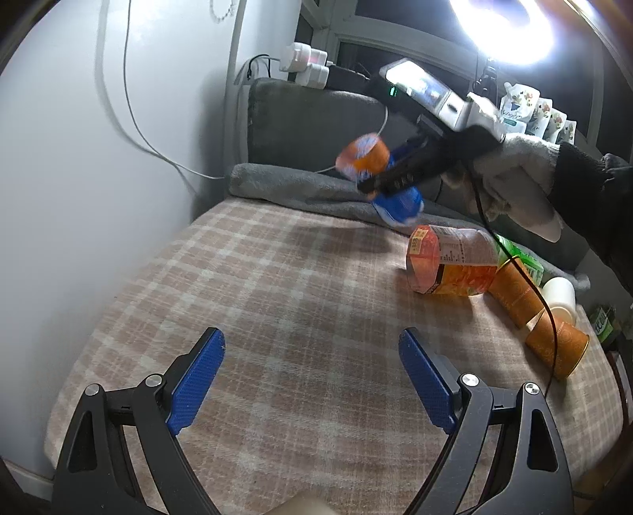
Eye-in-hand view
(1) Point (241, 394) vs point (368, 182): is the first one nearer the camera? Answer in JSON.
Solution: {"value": true}
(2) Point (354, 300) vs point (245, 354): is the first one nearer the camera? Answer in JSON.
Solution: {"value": false}
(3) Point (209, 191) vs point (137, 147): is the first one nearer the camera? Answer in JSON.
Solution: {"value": false}
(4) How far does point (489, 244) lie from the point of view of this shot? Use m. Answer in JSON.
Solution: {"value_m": 0.225}
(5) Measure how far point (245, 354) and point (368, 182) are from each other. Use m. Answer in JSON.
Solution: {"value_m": 0.174}
